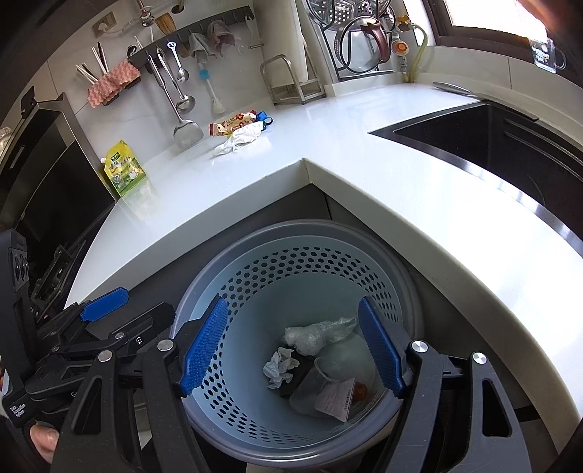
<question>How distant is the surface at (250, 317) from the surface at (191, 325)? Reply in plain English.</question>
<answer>approx 27.2 cm</answer>
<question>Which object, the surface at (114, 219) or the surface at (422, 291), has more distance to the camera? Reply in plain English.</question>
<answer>The surface at (114, 219) lies farther out.</answer>
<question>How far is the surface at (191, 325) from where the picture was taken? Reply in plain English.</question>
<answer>It's about 8.8 cm away.</answer>
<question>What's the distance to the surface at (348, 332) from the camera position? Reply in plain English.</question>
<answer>37.8 cm, roughly.</answer>
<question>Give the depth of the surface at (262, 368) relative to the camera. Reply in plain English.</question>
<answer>The camera is 36.2 cm from the surface at (262, 368).</answer>
